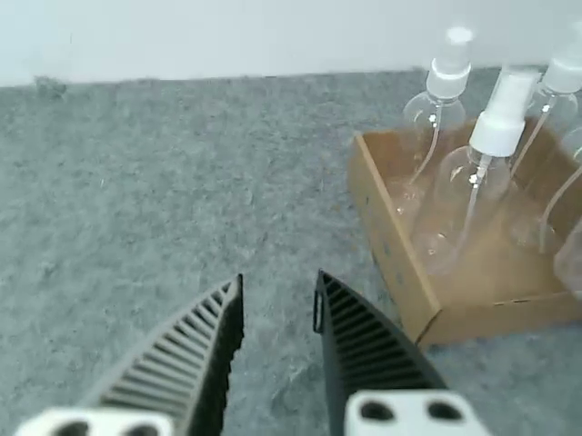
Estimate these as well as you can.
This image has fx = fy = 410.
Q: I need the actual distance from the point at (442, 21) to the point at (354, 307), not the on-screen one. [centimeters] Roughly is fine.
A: 45
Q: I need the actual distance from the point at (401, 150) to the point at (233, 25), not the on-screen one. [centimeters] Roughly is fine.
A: 25
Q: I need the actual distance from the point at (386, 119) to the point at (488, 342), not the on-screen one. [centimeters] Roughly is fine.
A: 24
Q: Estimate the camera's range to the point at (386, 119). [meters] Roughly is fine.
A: 0.42
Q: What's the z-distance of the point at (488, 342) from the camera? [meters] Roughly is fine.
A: 0.27
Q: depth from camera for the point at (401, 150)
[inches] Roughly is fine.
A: 13
